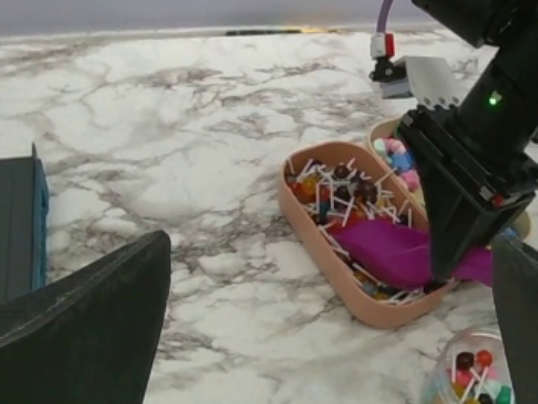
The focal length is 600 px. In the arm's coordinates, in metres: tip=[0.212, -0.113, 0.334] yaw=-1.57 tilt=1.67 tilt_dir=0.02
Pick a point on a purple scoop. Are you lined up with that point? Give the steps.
Purple scoop: pixel (390, 250)
Spot straight below the gripper: below the picture
Gap right in the picture ≈ 0.090 m
Gap up in the picture ≈ 0.222 m
Picture right, in the arm's axes = (cos(yaw), sin(yaw)) = (cos(-1.57), sin(-1.57)) = (0.001, -1.000)
Picture up, in the arm's axes = (-sin(yaw), cos(yaw)) = (1.000, 0.001)
Move = gap right * picture right + gap up * picture up = 0.090 * (0.001, -1.000) + 0.222 * (1.000, 0.001) = (0.222, -0.090) m
Goal = tip + move = (0.212, -0.113) + (0.222, -0.090) = (0.434, -0.203) m
Length of the move = sqrt(0.222^2 + (-0.090)^2) = 0.240 m
Lined up (within 0.02 m)? 0.240 >= 0.02, so no
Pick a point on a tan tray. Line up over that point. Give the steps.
Tan tray: pixel (377, 314)
Spot straight below the gripper: below the picture
Gap right in the picture ≈ 0.084 m
Gap up in the picture ≈ 0.178 m
Picture right, in the arm's axes = (cos(yaw), sin(yaw)) = (cos(-1.57), sin(-1.57)) = (0.001, -1.000)
Picture up, in the arm's axes = (-sin(yaw), cos(yaw)) = (1.000, 0.001)
Move = gap right * picture right + gap up * picture up = 0.084 * (0.001, -1.000) + 0.178 * (1.000, 0.001) = (0.178, -0.084) m
Goal = tip + move = (0.212, -0.113) + (0.178, -0.084) = (0.390, -0.197) m
Length of the move = sqrt(0.178^2 + (-0.084)^2) = 0.197 m
Lined up before moving (within 0.02 m)? 0.197 >= 0.02, so no
